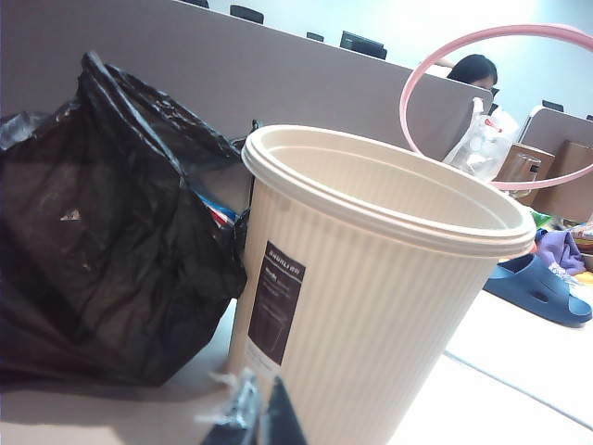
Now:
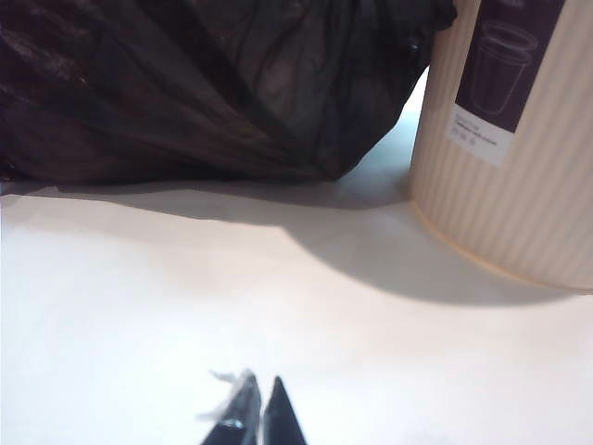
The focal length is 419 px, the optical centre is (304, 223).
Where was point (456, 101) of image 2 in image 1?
[248, 334]
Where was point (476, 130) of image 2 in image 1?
[260, 357]
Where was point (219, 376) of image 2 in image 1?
out of view
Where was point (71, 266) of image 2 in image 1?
out of view
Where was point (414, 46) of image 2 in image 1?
[220, 296]
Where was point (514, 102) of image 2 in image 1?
[279, 347]
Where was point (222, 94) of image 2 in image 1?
[66, 334]
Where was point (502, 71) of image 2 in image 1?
[271, 328]
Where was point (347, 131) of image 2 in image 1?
[170, 353]
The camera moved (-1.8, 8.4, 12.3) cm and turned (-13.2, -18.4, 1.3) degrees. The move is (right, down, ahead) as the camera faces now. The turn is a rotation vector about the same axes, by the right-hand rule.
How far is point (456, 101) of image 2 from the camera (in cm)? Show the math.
Same point in image 1: (248, 334)
Lens distortion: small
Corrected for the turn = (248, 334) rotated by (13.2, 18.4, -1.3) degrees = (385, 234)
Parallax in y = 234 − 101 = 133 px
Pixels from centre = 234 − 223 = 11 px
Depth = (focal length × move down − pixels from centre × move ahead) ÷ parallax = (419 × 8.4 − 11 × 12.3) ÷ 133 = (3519.6 − 135.3) ÷ 133 = 3384.3 ÷ 133 = 25.4 cm
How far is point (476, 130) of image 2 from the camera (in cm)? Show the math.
Same point in image 1: (260, 357)
Lens distortion: small
Corrected for the turn = (260, 357) rotated by (13.2, 18.4, -1.3) degrees = (398, 256)
Parallax in y = 256 − 130 = 126 px
Pixels from centre = 256 − 223 = 33 px
Depth = (focal length × move down − pixels from centre × move ahead) ÷ parallax = (419 × 8.4 − 33 × 12.3) ÷ 126 = (3519.6 − 405.9) ÷ 126 = 3113.7 ÷ 126 = 24.7 cm
